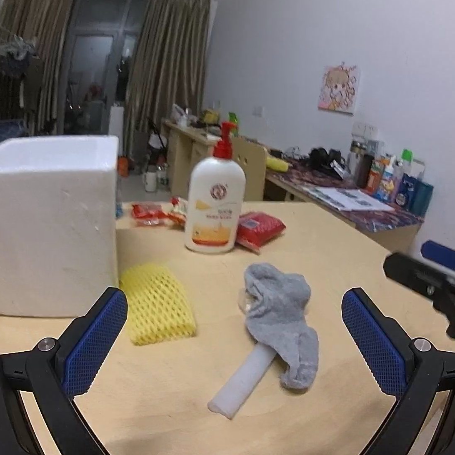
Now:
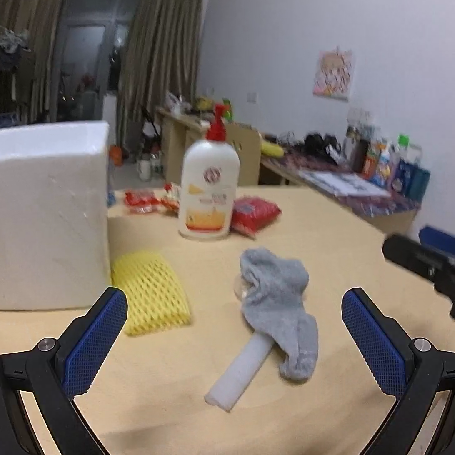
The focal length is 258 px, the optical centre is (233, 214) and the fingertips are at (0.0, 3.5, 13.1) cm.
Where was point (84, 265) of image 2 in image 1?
[93, 275]
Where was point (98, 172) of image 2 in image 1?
[109, 188]
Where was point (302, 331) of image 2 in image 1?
[303, 344]
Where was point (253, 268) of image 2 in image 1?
[257, 282]
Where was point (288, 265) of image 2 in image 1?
[291, 279]
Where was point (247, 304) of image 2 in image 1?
[250, 317]
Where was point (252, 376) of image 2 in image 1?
[254, 386]
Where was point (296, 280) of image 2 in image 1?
[298, 294]
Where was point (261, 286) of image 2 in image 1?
[264, 300]
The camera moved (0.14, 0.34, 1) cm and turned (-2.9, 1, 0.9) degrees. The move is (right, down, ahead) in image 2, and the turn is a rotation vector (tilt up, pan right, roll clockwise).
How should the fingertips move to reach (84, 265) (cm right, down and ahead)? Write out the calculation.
In image 1: (93, 275)
Lens distortion: too large to triangulate
Depth ≈ 20.3 cm
Right of the camera ≈ -13.6 cm
Down from the camera ≈ 4.6 cm
From the fingertips = (right, down, depth) - fingertips = (-13.6, 4.6, 20.3) - (0.0, 3.5, 13.1) = (-13.6, 1.1, 7.2) cm
Between the fingers? no
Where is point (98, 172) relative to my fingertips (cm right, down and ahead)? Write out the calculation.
In image 1: (109, 188)
Lens distortion: too large to triangulate
Depth ≈ 17.7 cm
Right of the camera ≈ -10.5 cm
Down from the camera ≈ -3.2 cm
From the fingertips = (right, down, depth) - fingertips = (-10.5, -3.2, 17.7) - (0.0, 3.5, 13.1) = (-10.5, -6.7, 4.6) cm
Between the fingers? no
